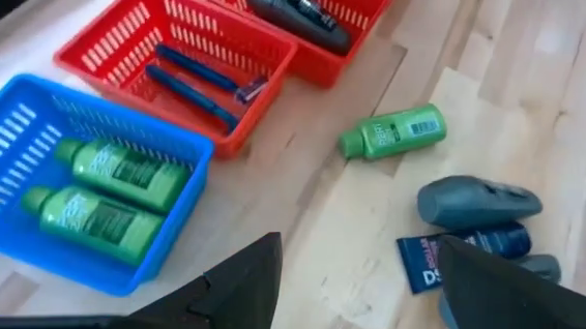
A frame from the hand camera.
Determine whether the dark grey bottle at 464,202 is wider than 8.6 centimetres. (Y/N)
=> N.
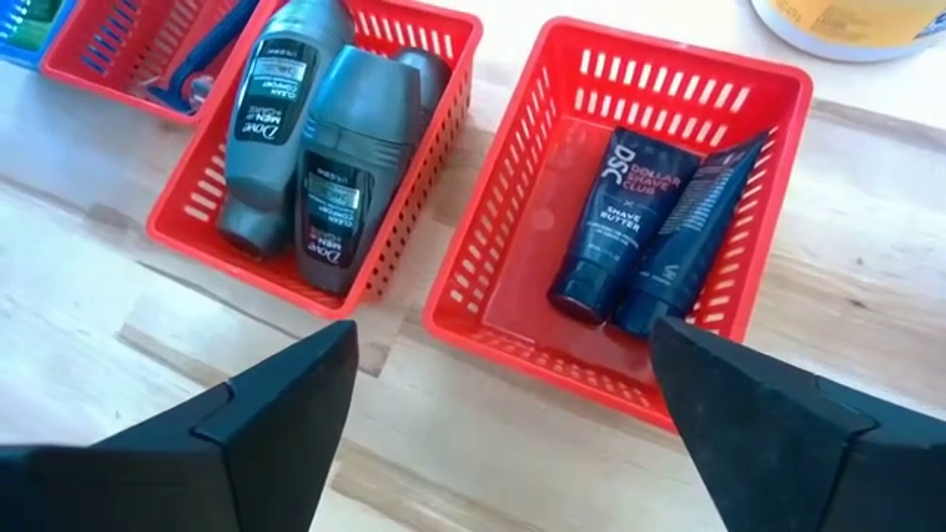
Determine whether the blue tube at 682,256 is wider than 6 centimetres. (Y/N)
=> N.
